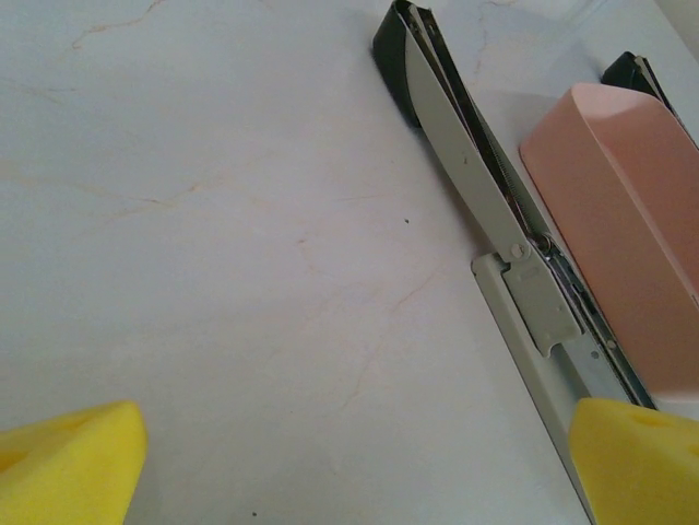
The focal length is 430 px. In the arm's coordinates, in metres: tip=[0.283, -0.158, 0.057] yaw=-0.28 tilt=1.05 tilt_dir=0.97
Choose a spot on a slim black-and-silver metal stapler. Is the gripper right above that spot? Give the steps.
Slim black-and-silver metal stapler: at (459, 164)
Where the gripper would land: (288, 444)
Error right in the image ≈ 0.068 m
Error up in the image ≈ 0.122 m
Image right, in the arm's axes = (cos(yaw), sin(yaw)) = (cos(-0.28), sin(-0.28)) = (0.961, -0.276)
Image up, in the arm's axes = (-sin(yaw), cos(yaw)) = (0.276, 0.961)
Move = error right · image right + error up · image up = 0.068 · (0.961, -0.276) + 0.122 · (0.276, 0.961) = (0.099, 0.098) m
Goal = tip + move = (0.283, -0.158) + (0.099, 0.098) = (0.382, -0.060) m
Distance to move = √(0.099² + 0.098²) = 0.139 m
Lined up (within 0.02 m)? 0.139 ≥ 0.02, so no
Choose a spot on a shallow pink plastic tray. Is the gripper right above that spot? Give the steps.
Shallow pink plastic tray: at (612, 209)
Where the gripper would land: (288, 444)
Error right in the image ≈ 0.151 m
Error up in the image ≈ 0.113 m
Image right, in the arm's axes = (cos(yaw), sin(yaw)) = (cos(-0.28), sin(-0.28)) = (0.961, -0.276)
Image up, in the arm's axes = (-sin(yaw), cos(yaw)) = (0.276, 0.961)
Move = error right · image right + error up · image up = 0.151 · (0.961, -0.276) + 0.113 · (0.276, 0.961) = (0.176, 0.067) m
Goal = tip + move = (0.283, -0.158) + (0.176, 0.067) = (0.459, -0.091) m
Distance to move = √(0.176² + 0.067²) = 0.188 m
Lined up (within 0.02 m)? 0.188 ≥ 0.02, so no
